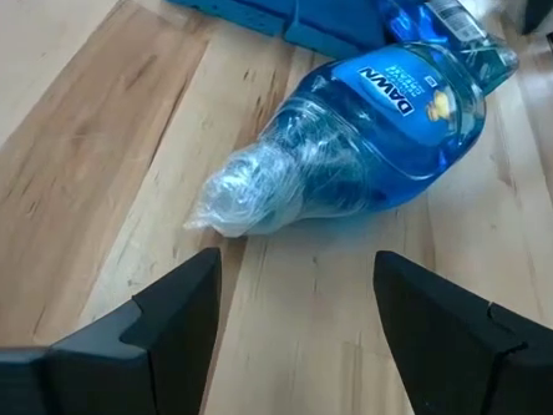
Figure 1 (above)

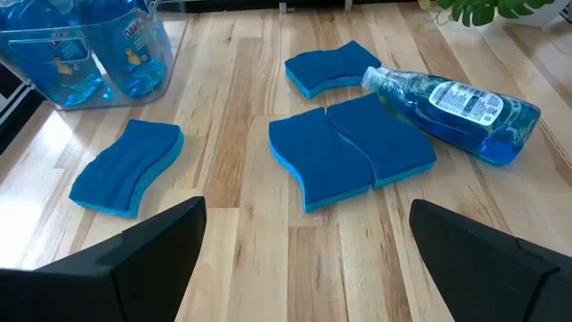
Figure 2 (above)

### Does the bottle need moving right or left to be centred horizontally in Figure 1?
left

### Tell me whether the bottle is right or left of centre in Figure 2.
right

